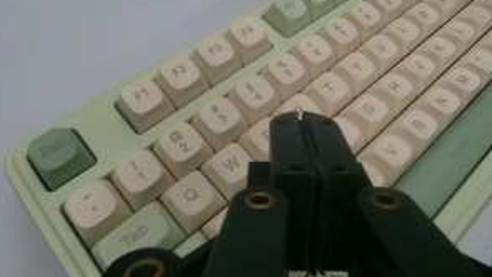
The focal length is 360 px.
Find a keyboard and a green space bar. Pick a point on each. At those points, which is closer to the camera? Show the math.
Keyboard: pixel (419, 42), depth ≈ 18.7 cm
Green space bar: pixel (432, 179), depth ≈ 14.1 cm
Comparison: 14.1 < 18.7
Answer: green space bar
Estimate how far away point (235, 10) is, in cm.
23.6
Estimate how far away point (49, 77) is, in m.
0.20
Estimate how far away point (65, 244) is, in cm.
12.4
